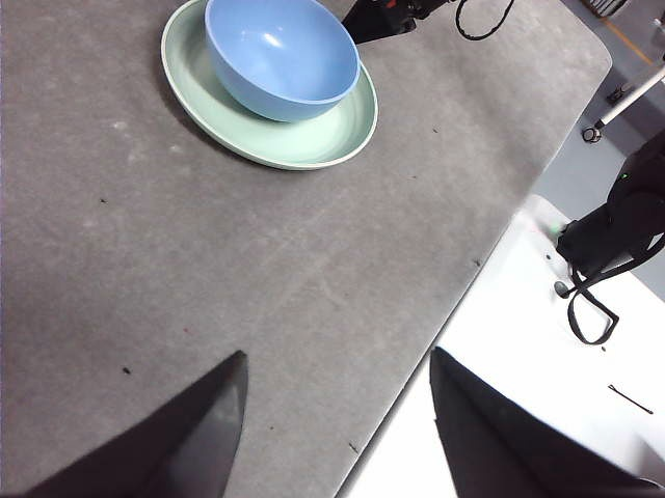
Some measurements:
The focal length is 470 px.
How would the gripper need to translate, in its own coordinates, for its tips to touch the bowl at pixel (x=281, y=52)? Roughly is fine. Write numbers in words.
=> Left six centimetres, then up nine centimetres, then forward forty centimetres.
